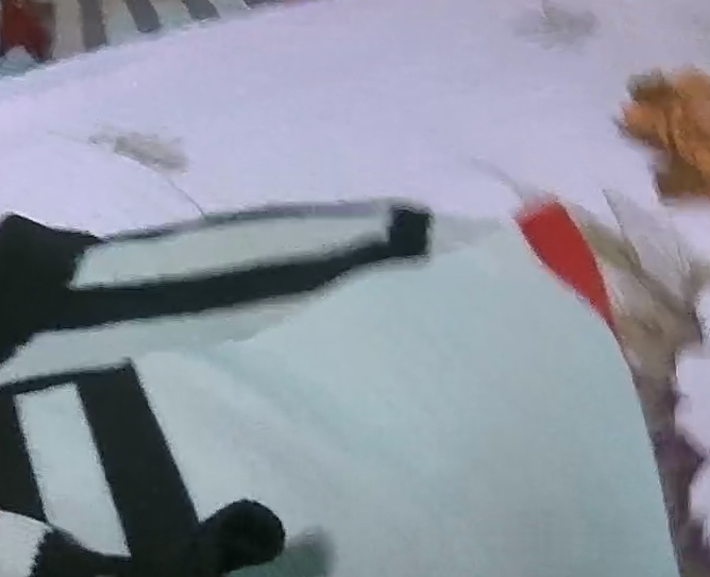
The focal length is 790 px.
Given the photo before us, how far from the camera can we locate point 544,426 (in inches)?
7.41

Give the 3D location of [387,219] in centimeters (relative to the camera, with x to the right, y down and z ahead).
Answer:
(1.1, -2.4, 27.0)

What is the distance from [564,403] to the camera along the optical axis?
0.193 metres

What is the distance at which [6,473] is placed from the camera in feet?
0.637

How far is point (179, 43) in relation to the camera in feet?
1.429

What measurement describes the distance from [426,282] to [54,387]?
11.5 centimetres

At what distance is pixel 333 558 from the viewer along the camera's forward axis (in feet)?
0.536

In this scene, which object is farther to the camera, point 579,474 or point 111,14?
point 111,14

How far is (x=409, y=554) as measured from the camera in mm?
162

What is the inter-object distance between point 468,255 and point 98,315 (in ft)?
0.401

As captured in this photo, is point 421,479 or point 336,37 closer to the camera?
point 421,479

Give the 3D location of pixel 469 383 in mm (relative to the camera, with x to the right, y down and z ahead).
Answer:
(30, 23, 202)

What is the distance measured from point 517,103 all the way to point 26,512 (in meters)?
0.263

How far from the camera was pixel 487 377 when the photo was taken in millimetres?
202

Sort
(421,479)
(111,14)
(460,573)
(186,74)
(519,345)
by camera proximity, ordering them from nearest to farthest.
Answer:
1. (460,573)
2. (421,479)
3. (519,345)
4. (186,74)
5. (111,14)

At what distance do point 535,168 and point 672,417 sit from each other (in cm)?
12.5

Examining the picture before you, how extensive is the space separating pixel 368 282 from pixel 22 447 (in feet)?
0.366

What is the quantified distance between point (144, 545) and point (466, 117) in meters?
0.232

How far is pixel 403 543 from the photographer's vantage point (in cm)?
16.5

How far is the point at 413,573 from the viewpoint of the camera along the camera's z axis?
0.158 metres

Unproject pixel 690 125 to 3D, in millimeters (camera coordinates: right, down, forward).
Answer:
(147, -73, 317)

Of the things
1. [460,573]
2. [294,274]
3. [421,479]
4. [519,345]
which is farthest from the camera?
[294,274]

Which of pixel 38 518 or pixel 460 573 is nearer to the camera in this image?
pixel 460 573
